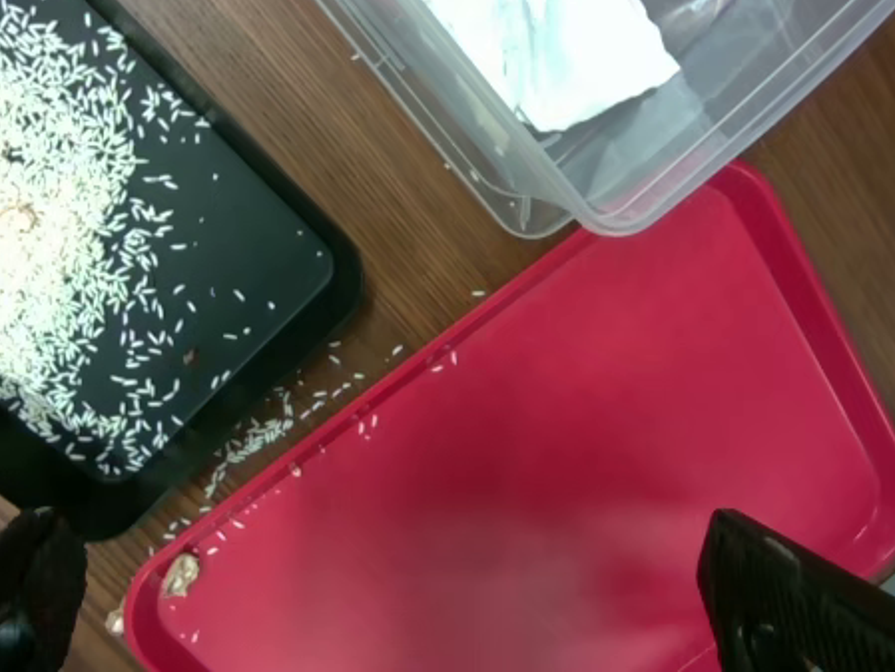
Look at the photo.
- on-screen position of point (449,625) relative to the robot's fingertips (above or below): below
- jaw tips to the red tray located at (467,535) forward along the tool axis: 20.4cm
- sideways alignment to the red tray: right by 4.3cm
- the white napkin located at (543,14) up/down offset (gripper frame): up by 6.5cm
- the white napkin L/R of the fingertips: right
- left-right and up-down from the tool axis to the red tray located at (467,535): right by 4.3cm; down by 20.2cm
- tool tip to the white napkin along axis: 25.3cm
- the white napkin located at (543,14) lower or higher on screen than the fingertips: higher
